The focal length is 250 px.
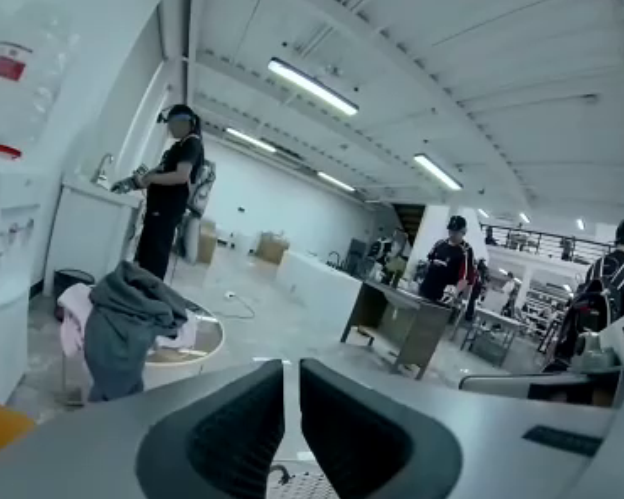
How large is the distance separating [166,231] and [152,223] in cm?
11.3

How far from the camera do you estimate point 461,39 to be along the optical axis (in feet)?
5.105

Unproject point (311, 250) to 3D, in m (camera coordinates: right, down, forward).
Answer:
(-0.015, 0.017, 4.566)

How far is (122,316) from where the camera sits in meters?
0.590

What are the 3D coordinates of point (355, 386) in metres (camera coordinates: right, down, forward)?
(0.014, 0.045, 0.077)

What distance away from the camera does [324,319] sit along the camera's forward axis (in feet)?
10.052

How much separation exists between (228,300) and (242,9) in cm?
297.9

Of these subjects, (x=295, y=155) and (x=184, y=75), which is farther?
(x=295, y=155)

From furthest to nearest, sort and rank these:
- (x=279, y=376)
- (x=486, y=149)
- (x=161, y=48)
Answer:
(x=486, y=149) → (x=161, y=48) → (x=279, y=376)

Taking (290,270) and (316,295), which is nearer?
(316,295)

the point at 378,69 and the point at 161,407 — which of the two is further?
the point at 378,69

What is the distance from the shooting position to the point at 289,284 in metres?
3.854

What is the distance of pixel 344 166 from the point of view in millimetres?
4416

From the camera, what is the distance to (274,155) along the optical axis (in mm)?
4231

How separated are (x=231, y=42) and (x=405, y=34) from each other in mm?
1991

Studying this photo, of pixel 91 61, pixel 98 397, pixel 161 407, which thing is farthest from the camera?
pixel 91 61

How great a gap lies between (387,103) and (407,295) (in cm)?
231.3

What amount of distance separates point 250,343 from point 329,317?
1390mm

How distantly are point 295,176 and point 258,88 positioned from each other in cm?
162.8

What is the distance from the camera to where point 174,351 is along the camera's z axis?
0.667 metres

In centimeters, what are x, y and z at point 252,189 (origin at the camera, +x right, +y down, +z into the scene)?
(-103.3, -104.3, 423.8)

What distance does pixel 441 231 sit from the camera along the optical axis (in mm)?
4293

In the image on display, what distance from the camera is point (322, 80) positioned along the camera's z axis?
276.0 cm
